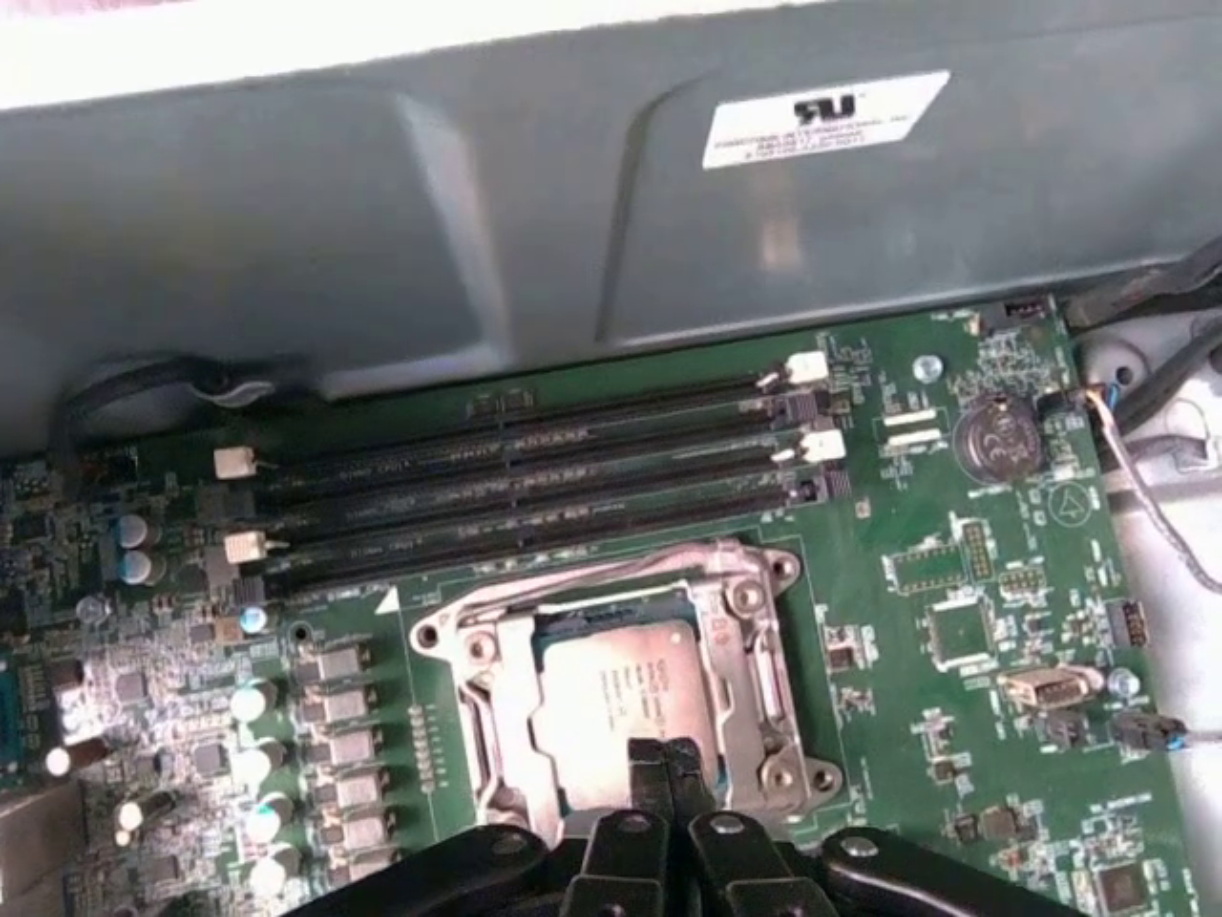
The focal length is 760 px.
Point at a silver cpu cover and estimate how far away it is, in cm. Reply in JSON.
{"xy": [579, 660], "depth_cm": 18.8}
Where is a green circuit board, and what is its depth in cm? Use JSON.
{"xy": [961, 572], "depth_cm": 20.6}
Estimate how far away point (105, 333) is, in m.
0.14
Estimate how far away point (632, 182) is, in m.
0.11
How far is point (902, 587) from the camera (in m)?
0.20
